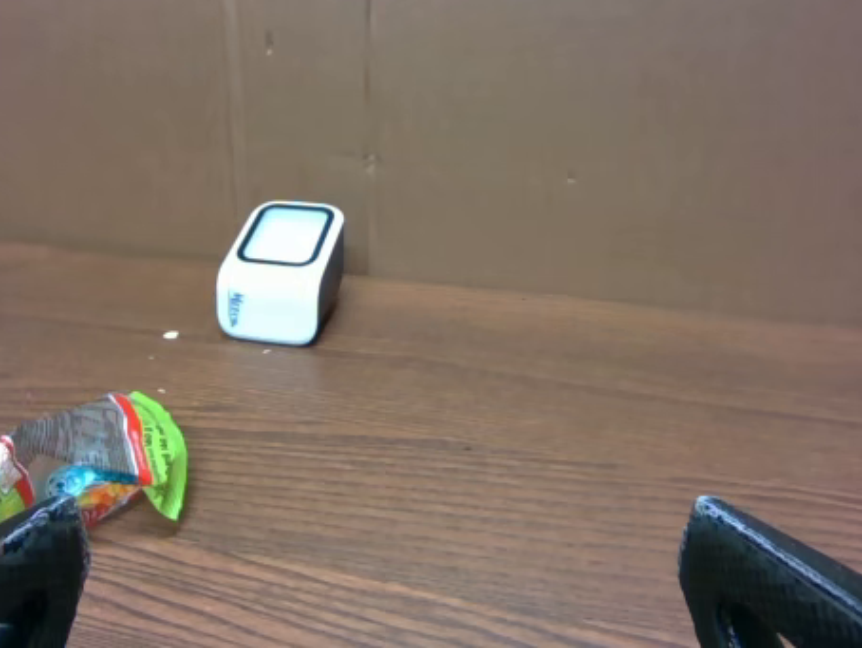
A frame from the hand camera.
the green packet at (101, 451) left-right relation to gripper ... Left.
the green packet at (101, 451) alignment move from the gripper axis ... Left 15 centimeters; down 14 centimeters.
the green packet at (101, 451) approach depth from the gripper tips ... 20 centimeters.
